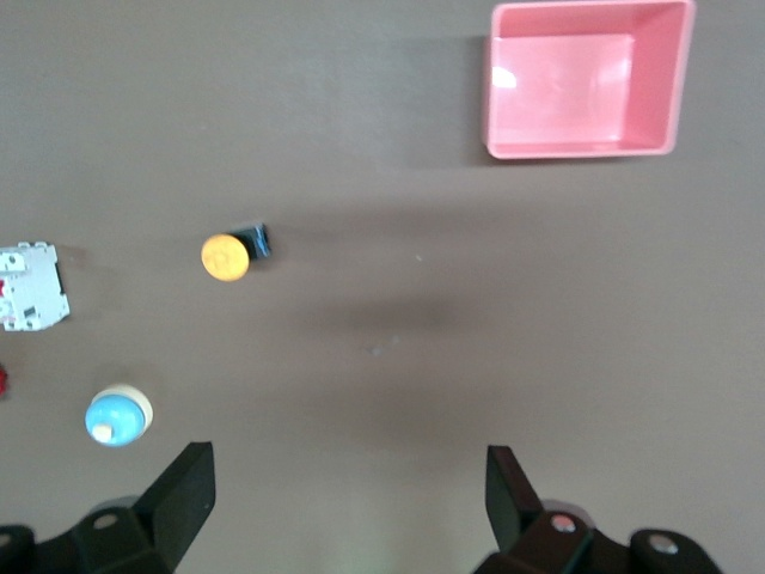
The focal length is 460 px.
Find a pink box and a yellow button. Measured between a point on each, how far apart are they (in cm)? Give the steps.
Pink box: at (586, 77), depth ~ 41.1 cm
Yellow button: at (224, 254), depth ~ 38.6 cm
Offset across the image ~ 35.3 cm
Depth offset = 41.1 - 38.6 = 2.5 cm
Distance = sqrt(offset across the image**2 + depth offset**2) = sqrt(35.3**2 + 2.5**2) = 35.4 cm
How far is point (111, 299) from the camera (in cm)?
48.1
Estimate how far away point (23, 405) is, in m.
0.521
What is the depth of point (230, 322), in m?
0.488
